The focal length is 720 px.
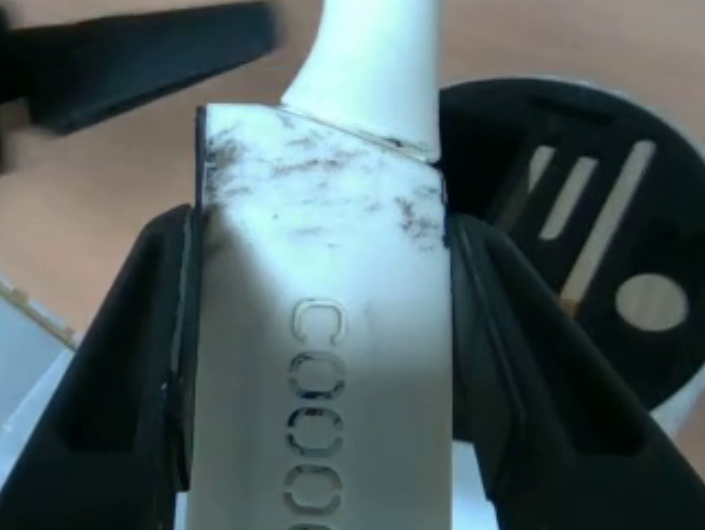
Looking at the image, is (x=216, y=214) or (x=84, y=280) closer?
(x=216, y=214)

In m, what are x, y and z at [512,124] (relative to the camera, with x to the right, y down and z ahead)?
(0.058, -0.052, 0.273)

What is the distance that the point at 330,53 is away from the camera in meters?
0.143

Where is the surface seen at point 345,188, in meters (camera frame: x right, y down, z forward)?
(-0.002, -0.014, 0.135)

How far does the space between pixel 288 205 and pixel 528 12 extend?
48.5cm

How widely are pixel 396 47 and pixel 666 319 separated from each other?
0.447 feet

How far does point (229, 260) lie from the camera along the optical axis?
0.128 meters

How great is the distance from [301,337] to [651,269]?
155mm

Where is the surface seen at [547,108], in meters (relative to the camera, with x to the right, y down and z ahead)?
(0.071, -0.057, 0.272)

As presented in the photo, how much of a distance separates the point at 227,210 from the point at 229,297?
0.018 metres

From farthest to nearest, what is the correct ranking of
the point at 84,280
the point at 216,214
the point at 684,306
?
1. the point at 84,280
2. the point at 684,306
3. the point at 216,214

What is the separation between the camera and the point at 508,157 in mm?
267

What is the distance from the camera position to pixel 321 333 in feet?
0.406

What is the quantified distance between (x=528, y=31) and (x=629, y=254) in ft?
1.159

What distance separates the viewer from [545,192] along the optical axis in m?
0.258

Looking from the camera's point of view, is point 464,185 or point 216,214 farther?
point 464,185

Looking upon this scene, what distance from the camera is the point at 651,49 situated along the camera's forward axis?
517 millimetres

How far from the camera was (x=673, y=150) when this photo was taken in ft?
0.829

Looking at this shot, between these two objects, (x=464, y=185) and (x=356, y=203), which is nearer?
(x=356, y=203)

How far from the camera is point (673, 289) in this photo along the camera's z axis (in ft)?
0.768

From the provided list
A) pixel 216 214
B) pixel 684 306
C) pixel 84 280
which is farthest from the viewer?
pixel 84 280

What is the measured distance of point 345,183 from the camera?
13.6cm

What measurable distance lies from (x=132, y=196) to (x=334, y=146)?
0.436 m
